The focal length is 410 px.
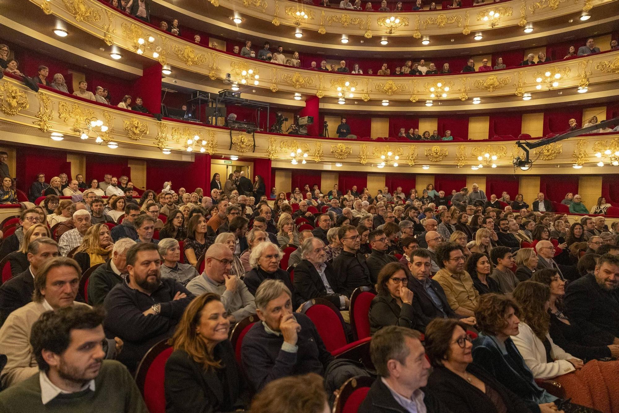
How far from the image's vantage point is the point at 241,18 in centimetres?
1570

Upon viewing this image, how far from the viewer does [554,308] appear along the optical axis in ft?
10.8

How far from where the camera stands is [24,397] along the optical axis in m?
1.45

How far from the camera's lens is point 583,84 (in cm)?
1397

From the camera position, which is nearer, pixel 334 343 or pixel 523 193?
pixel 334 343

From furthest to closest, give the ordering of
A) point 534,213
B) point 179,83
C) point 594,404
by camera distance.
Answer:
1. point 179,83
2. point 534,213
3. point 594,404

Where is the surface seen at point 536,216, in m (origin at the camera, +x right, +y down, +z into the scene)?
(4.84, 0.22, 8.68)

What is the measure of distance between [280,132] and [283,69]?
2580 millimetres

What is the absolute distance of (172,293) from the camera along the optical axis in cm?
264

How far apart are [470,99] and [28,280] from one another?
17.4 meters

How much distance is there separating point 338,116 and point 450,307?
16226 mm

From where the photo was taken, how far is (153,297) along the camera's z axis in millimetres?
2523

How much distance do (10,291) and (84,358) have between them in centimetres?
150

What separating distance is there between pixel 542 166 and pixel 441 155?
12.1ft

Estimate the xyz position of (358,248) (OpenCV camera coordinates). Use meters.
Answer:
(0.50, 0.42, 4.14)

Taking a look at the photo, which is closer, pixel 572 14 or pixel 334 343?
pixel 334 343

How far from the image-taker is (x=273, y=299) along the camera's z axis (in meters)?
2.12

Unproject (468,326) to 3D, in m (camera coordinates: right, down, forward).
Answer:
(0.96, 0.73, 2.47)

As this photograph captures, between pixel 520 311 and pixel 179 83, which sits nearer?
pixel 520 311

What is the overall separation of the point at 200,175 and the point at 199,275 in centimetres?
1083

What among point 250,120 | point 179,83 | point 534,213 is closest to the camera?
point 534,213

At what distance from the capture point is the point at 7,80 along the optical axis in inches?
287

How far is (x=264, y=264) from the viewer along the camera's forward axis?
10.5 feet
